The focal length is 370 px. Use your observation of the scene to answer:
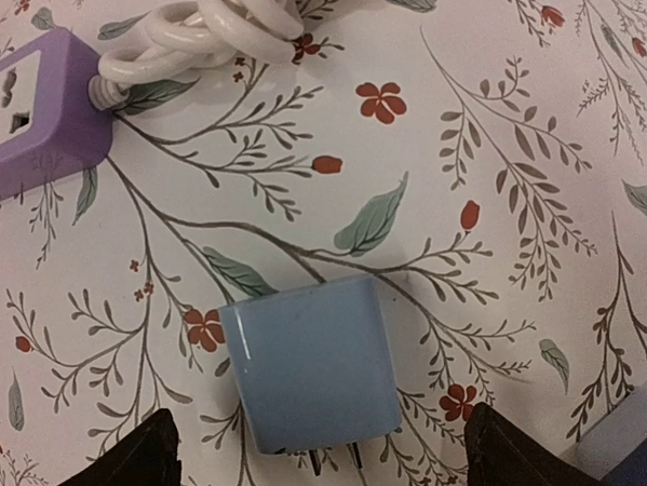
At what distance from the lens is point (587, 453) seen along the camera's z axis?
0.104 metres

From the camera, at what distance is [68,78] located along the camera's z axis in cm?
9.4

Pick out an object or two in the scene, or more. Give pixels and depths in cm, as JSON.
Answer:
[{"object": "blue plug", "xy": [310, 362], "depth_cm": 8.6}]

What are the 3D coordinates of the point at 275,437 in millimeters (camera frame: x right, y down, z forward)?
(-12, 50, 85)

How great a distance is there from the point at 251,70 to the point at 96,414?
143mm

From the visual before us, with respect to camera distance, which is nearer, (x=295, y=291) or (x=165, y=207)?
(x=295, y=291)

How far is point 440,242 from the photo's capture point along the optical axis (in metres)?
0.113

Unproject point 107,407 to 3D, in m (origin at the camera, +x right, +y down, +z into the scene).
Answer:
(-0.082, 0.063, 0.115)

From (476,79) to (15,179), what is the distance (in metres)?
0.180

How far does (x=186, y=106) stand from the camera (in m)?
0.120

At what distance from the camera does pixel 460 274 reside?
0.112 metres

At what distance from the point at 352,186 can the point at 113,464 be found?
102 millimetres

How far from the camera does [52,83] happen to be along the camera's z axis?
92 mm

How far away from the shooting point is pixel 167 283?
0.382ft

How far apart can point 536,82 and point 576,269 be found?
7.1cm

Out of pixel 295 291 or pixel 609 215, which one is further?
pixel 609 215

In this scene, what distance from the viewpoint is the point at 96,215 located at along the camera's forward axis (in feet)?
0.392
